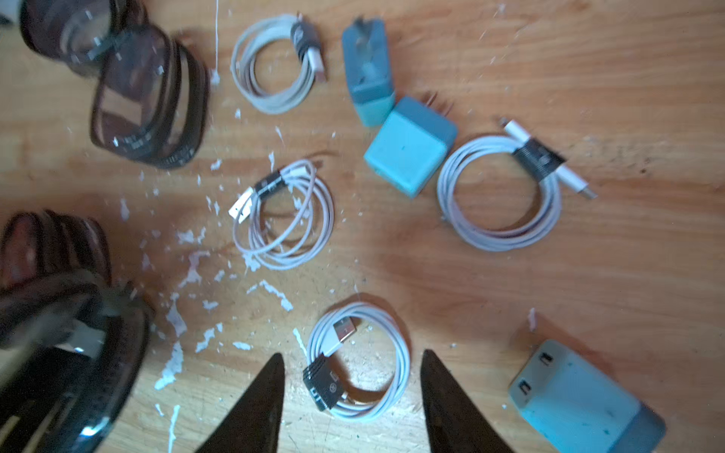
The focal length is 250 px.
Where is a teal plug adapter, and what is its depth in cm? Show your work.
Location: (411, 145)
Edge pixels: (386, 119), (443, 159)
Apparent size = √((443 − 386)² + (159 − 119)²) = 70 px
Real size ≈ 4.2 cm
Depth = focal length × real size / apparent size = 250 × 4.2 / 70 = 15.0 cm
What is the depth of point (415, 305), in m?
0.17
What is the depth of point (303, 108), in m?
0.20
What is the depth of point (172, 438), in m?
0.19
